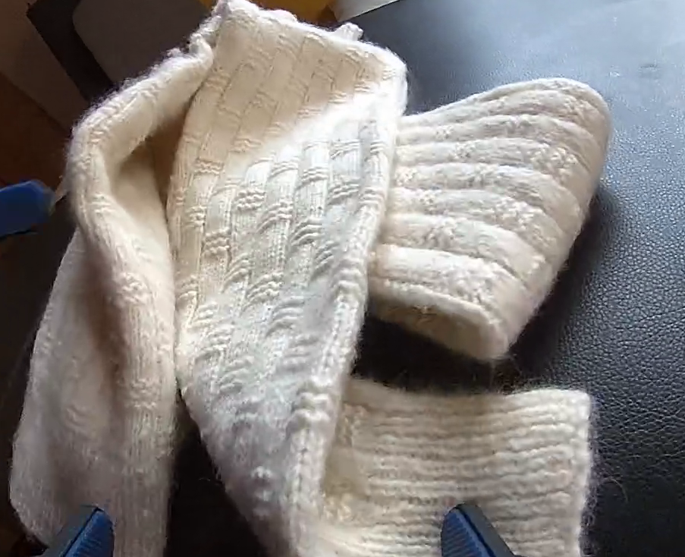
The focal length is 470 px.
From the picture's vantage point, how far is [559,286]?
15.6 centimetres

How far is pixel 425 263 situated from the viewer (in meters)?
0.145

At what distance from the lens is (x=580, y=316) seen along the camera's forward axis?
0.474ft

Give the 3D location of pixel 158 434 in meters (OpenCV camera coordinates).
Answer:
(-0.063, 0.052, 0.145)

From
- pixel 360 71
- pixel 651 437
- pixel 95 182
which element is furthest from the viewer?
pixel 360 71

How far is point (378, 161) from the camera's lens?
0.175 metres

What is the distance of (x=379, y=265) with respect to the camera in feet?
0.501

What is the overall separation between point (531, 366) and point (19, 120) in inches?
72.65

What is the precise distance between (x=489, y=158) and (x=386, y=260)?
5.9 centimetres

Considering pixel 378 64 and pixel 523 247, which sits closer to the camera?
pixel 523 247

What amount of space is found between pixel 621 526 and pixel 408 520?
0.205 feet

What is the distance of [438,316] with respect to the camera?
136 millimetres

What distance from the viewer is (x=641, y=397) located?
0.116 metres

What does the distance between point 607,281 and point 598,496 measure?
75mm

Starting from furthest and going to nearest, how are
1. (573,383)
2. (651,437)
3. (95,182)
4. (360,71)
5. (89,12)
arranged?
1. (89,12)
2. (360,71)
3. (95,182)
4. (573,383)
5. (651,437)

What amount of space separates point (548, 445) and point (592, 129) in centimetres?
11.8

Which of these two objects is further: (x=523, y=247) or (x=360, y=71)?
(x=360, y=71)

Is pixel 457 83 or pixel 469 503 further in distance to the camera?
pixel 457 83

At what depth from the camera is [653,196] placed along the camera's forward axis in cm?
15.9

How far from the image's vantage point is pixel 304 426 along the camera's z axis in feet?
0.365

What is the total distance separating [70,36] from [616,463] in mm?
1512

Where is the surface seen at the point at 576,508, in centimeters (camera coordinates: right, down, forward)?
(6.6, 5.7, 10.4)

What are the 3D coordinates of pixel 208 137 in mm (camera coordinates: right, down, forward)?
(-63, -72, 219)
